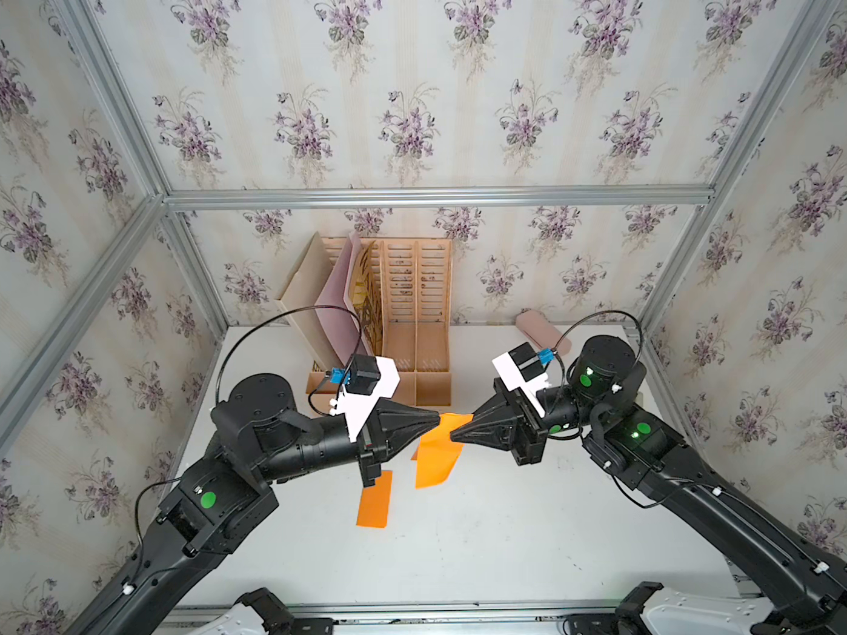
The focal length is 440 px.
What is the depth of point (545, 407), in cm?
51.9
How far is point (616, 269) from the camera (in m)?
1.153
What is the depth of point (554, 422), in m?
0.537
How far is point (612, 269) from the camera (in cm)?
115.5
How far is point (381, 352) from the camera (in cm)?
105.3
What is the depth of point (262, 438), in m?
0.410
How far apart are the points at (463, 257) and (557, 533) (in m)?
0.679
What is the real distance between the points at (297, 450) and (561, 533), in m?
0.643
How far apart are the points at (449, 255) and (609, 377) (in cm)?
70.9
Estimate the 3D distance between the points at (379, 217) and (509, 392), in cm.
66.2
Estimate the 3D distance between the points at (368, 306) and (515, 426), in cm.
59.8
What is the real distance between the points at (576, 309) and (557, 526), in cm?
62.6
